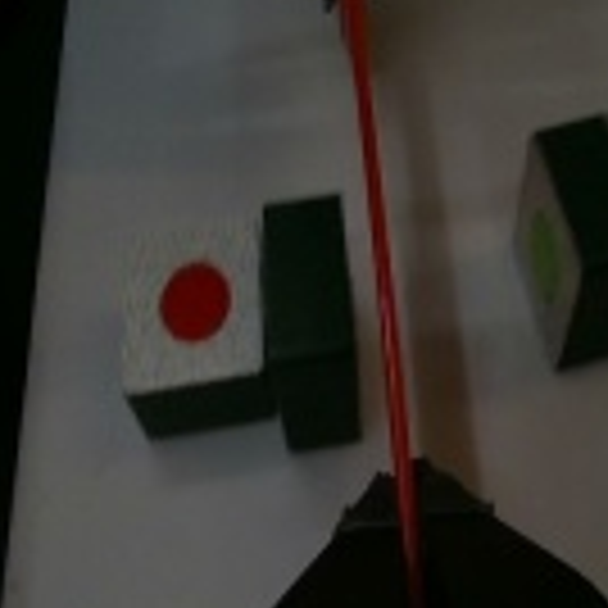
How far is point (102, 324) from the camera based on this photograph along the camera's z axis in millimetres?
230

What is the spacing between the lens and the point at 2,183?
0.883 ft

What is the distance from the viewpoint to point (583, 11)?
0.265 meters

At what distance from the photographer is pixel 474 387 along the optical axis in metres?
0.202

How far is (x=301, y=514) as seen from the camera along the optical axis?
0.189 metres

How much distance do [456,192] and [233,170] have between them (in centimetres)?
7.6

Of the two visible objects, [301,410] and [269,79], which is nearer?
[301,410]

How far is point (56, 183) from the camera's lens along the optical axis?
261mm

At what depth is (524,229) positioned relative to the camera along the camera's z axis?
8.20 inches

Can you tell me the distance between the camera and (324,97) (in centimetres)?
25.8

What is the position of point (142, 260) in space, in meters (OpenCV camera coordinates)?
(-0.044, -0.009, 0.202)

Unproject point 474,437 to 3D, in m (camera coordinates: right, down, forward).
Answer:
(0.049, 0.029, 0.195)

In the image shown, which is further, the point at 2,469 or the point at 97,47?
the point at 97,47

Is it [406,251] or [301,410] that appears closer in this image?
[301,410]

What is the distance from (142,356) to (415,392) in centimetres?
7.6

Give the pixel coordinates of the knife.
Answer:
(374, 174)

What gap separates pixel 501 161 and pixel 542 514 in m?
0.098
